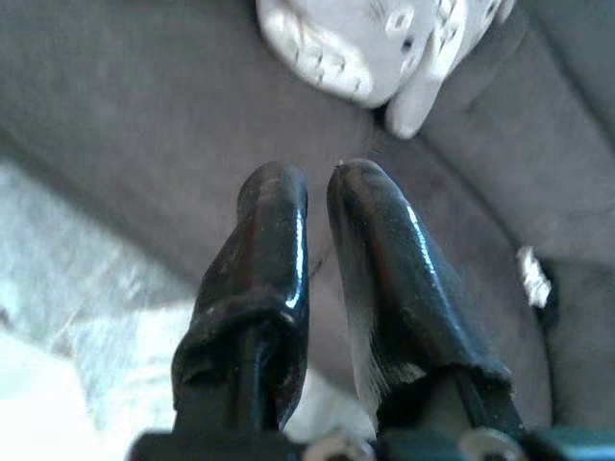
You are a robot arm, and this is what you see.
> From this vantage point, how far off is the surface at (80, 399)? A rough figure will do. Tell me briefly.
The camera is 74 centimeters from the surface at (80, 399).
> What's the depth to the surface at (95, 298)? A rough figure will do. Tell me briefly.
About 77 centimeters from the camera.
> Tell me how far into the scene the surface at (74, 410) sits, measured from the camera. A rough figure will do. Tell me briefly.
Its depth is about 73 centimeters.
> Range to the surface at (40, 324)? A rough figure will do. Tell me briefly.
Roughly 73 centimeters from the viewpoint.
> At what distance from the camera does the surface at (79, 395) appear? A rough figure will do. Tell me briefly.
74 centimeters or so.
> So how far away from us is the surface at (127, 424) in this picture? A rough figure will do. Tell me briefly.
Around 77 centimeters.
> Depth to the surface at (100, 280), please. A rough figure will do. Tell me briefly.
It's roughly 77 centimeters from the lens.
